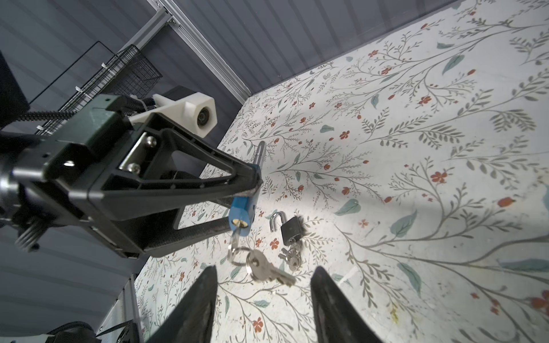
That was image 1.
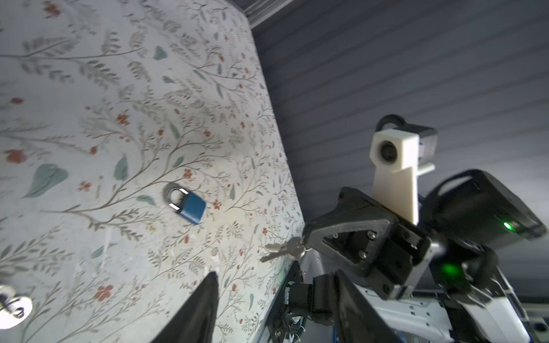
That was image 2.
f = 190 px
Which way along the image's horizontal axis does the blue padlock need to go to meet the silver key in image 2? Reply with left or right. right
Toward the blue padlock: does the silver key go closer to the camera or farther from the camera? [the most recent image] farther
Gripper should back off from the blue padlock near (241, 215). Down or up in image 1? down
